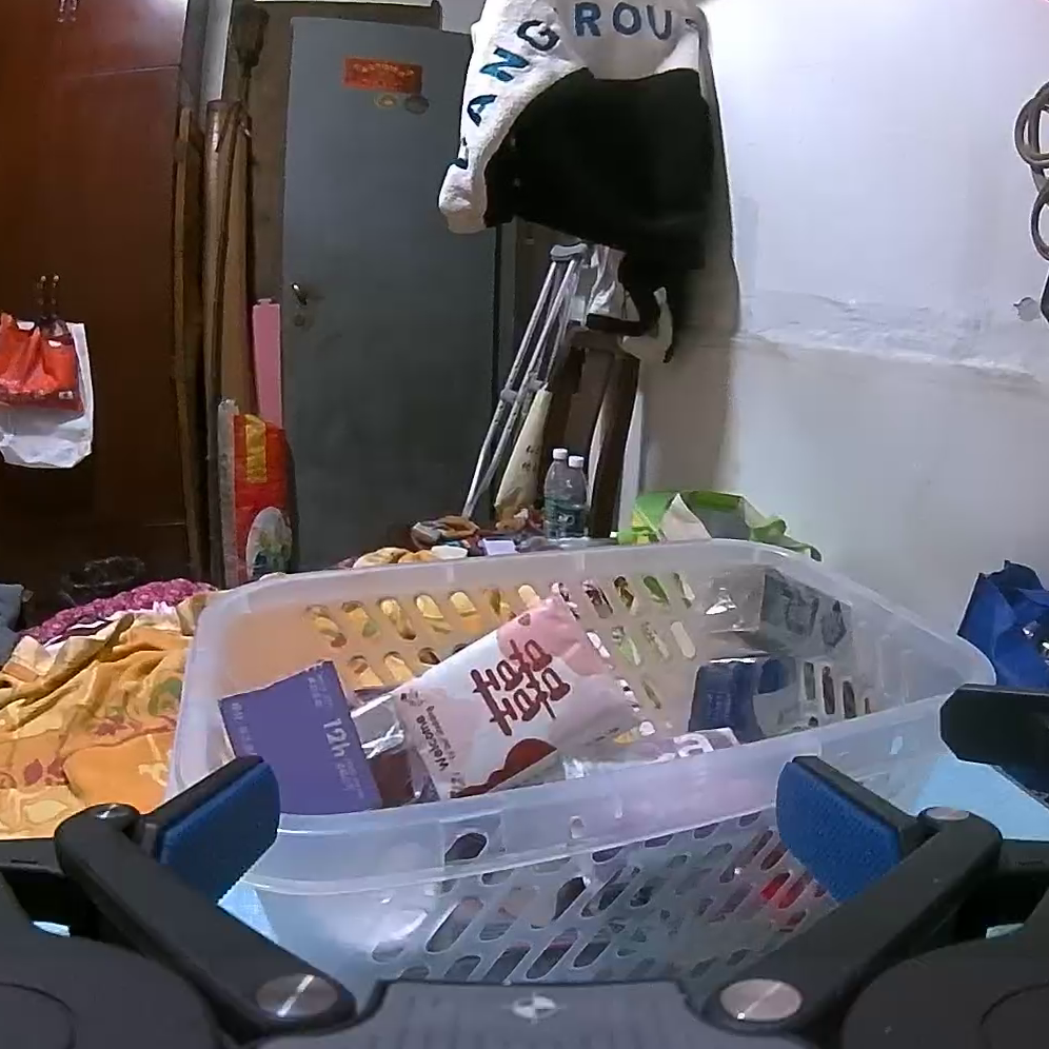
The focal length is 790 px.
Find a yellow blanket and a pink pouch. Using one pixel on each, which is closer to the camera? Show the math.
Yellow blanket: pixel (54, 724), depth ≈ 90.5 cm
Pink pouch: pixel (517, 713), depth ≈ 25.7 cm
Depths: 25.7 < 90.5
Answer: pink pouch
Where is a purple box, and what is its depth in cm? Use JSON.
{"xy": [301, 750], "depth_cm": 22.2}
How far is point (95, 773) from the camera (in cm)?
79.2
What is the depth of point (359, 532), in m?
2.73
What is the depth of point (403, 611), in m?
0.35
